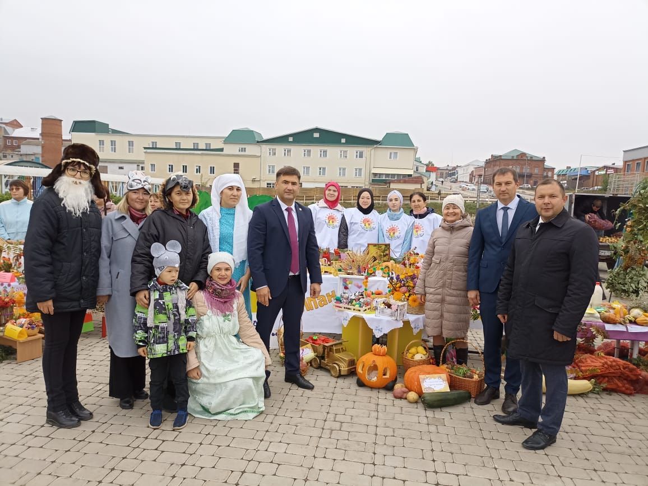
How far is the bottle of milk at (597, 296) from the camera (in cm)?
517.6
